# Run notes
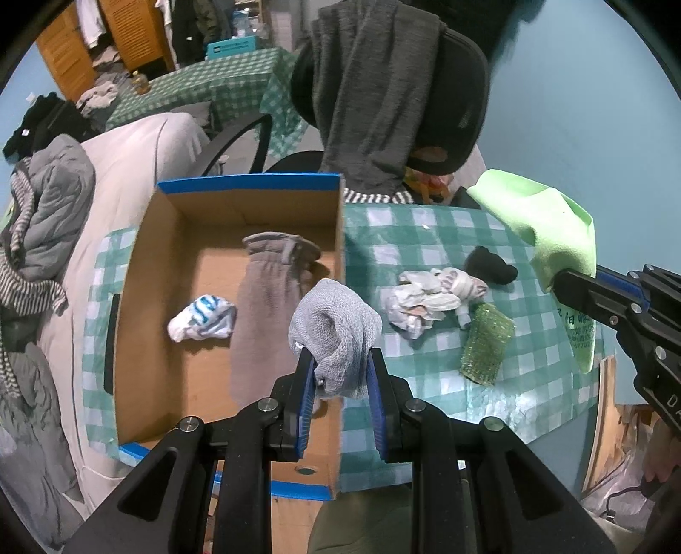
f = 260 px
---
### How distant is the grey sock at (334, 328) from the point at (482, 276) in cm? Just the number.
29.5

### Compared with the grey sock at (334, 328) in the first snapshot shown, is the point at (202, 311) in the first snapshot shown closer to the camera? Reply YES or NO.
NO

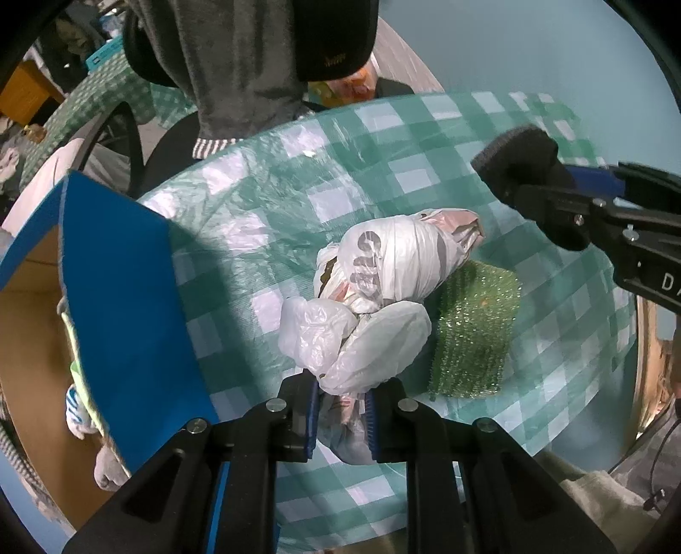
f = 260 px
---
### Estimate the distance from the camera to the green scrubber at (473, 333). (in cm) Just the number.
17.0

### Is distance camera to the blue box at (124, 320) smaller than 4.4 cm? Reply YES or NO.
NO

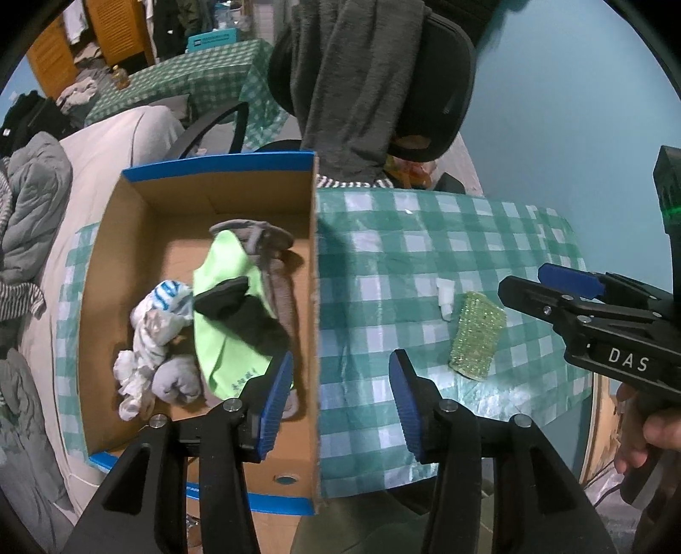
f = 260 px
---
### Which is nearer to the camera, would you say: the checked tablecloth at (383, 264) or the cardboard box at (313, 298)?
cardboard box

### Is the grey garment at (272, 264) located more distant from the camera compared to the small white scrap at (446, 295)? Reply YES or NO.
NO

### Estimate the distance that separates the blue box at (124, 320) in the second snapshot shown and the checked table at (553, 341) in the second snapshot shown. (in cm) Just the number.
34.1

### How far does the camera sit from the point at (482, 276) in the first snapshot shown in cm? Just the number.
32.4

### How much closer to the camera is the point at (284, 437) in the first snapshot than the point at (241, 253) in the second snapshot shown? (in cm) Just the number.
11.4

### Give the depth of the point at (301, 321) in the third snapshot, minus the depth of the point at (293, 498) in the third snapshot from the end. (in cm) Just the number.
12.3

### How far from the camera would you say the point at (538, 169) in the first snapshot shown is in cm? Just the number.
52.3

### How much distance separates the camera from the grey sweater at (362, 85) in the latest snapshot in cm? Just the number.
43.4

